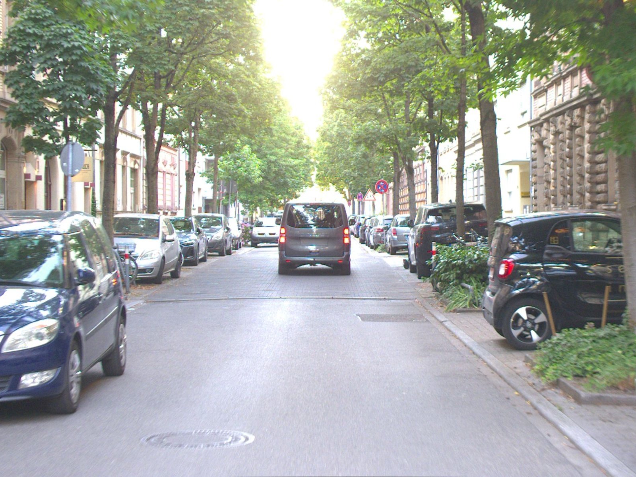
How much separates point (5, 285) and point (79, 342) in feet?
2.91

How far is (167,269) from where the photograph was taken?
31.1 m

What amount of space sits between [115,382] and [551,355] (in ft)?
14.8

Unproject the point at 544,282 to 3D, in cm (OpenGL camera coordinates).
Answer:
(255, -49, -1534)

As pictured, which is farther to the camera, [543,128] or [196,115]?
[196,115]

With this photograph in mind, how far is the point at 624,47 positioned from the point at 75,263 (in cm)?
492

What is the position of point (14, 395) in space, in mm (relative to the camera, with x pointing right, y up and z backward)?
(-2243, -1153, -10119)

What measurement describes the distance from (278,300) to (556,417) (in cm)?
1520

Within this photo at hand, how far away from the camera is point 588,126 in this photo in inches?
1383

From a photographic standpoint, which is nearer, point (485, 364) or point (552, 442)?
point (552, 442)

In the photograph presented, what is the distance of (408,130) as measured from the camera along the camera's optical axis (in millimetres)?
45975

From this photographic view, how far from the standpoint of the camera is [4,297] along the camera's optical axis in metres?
10.7

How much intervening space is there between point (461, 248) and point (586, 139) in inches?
422

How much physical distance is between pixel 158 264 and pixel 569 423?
2160 cm

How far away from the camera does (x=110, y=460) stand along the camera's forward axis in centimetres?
882

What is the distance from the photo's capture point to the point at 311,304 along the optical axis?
2436 cm

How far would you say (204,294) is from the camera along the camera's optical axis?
2769 centimetres

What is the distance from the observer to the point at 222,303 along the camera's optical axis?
25112 mm

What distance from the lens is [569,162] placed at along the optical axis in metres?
37.6

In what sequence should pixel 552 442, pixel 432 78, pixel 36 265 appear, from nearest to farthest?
pixel 552 442
pixel 36 265
pixel 432 78

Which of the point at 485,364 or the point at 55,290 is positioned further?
the point at 485,364

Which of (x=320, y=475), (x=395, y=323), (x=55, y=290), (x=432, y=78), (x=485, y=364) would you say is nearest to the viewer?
(x=320, y=475)

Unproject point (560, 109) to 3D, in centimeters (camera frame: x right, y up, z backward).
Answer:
(676, 357, -3794)
